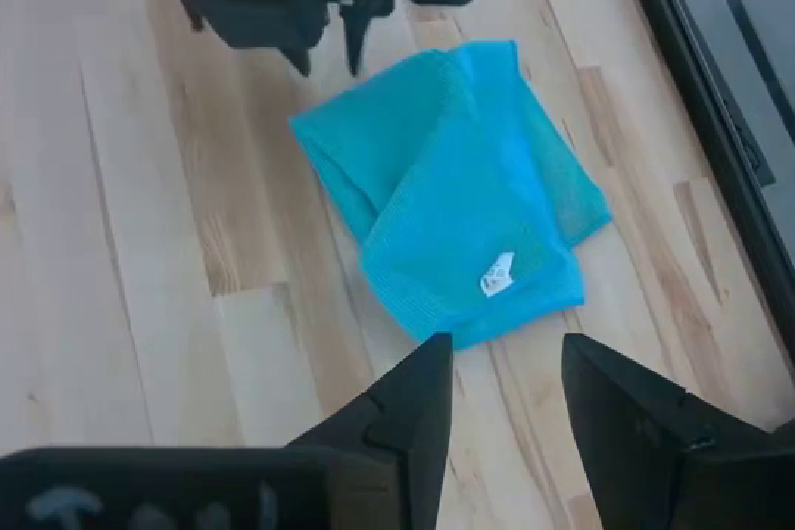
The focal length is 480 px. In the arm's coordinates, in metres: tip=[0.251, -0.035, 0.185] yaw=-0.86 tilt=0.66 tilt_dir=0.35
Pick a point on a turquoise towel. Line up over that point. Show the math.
Turquoise towel: at (463, 190)
Spot straight below the gripper: (394, 373)
Gap right in the picture ≈ 0.042 m
Gap up in the picture ≈ 0.124 m
Picture right, in the arm's axes = (cos(yaw), sin(yaw)) = (cos(-0.86), sin(-0.86)) = (0.652, -0.758)
Picture up, in the arm's axes = (-sin(yaw), cos(yaw)) = (0.758, 0.652)
Move = gap right · picture right + gap up · picture up = 0.042 · (0.652, -0.758) + 0.124 · (0.758, 0.652) = (0.121, 0.049) m
Goal = tip + move = (0.251, -0.035) + (0.121, 0.049) = (0.372, 0.014) m
Distance to move = √(0.121² + 0.049²) = 0.131 m
Lined up before the move (within 0.02 m)? 0.131 ≥ 0.02, so no
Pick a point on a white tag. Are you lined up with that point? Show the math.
White tag: at (495, 281)
Spot straight below the gripper: (394, 373)
Gap right in the picture ≈ 0.065 m
Gap up in the picture ≈ 0.060 m
Picture right, in the arm's axes = (cos(yaw), sin(yaw)) = (cos(-0.86), sin(-0.86)) = (0.652, -0.758)
Picture up, in the arm's axes = (-sin(yaw), cos(yaw)) = (0.758, 0.652)
Move = gap right · picture right + gap up · picture up = 0.065 · (0.652, -0.758) + 0.060 · (0.758, 0.652) = (0.088, -0.010) m
Goal = tip + move = (0.251, -0.035) + (0.088, -0.010) = (0.339, -0.045) m
Distance to move = √(0.088² + (-0.010)²) = 0.089 m
Lined up (within 0.02 m)? 0.089 ≥ 0.02, so no
